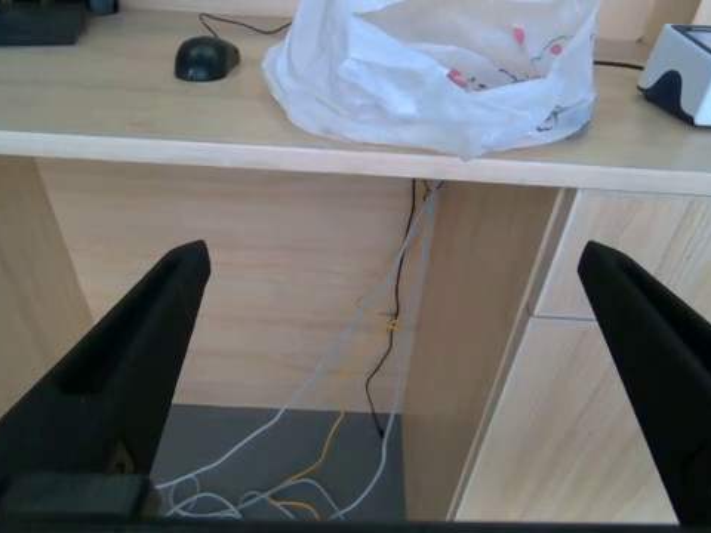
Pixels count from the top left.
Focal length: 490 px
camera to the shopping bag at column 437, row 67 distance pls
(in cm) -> 26.7 cm.
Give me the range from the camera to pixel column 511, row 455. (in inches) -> 23.1 in.
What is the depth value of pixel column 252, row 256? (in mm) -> 1013 mm.
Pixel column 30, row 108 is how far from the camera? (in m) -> 0.397 m.
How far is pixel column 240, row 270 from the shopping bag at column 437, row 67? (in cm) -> 82.6 cm.
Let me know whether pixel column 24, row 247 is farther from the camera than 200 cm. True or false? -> False.
